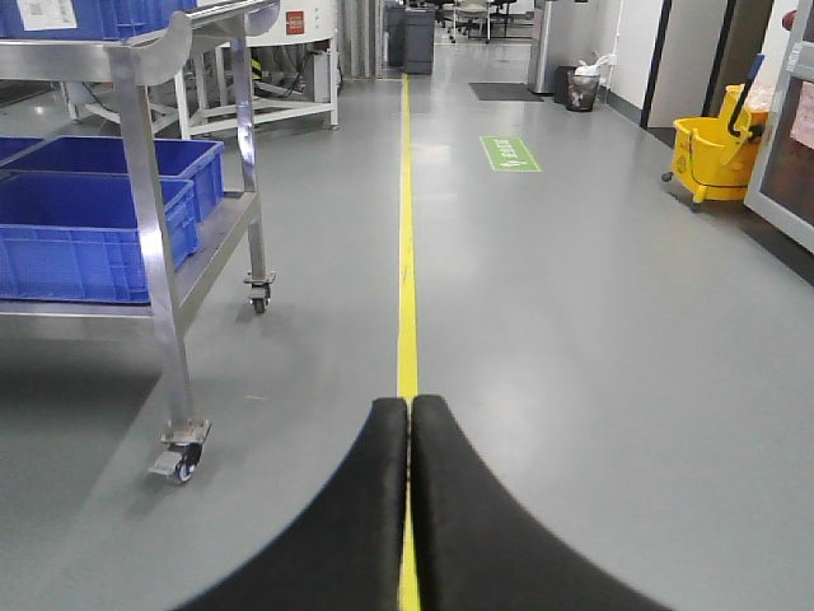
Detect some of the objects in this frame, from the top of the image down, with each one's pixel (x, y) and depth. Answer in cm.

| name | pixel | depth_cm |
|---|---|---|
| metal cart | [135, 64] | 100.1 |
| yellow mop bucket | [714, 158] | 283.6 |
| blue plastic bin | [199, 162] | 164.3 |
| blue plastic bin | [64, 237] | 124.0 |

